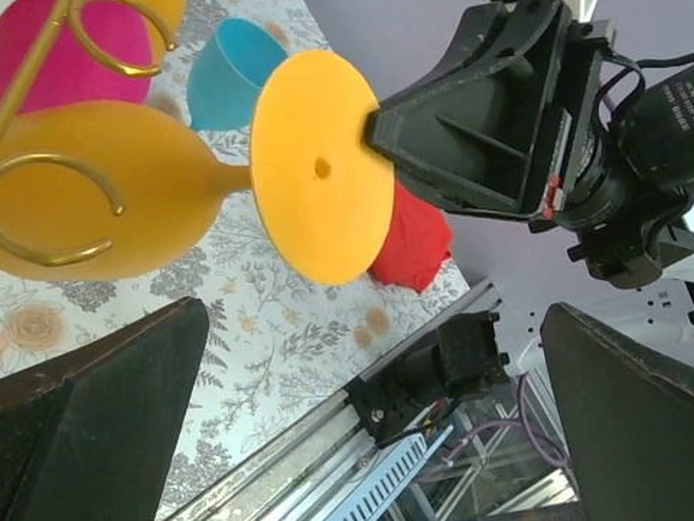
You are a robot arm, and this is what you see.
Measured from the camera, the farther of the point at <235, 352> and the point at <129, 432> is the point at <235, 352>.
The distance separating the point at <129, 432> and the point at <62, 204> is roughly 130 mm.
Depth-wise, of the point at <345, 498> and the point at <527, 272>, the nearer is the point at <345, 498>.
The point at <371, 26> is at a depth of 935 mm.
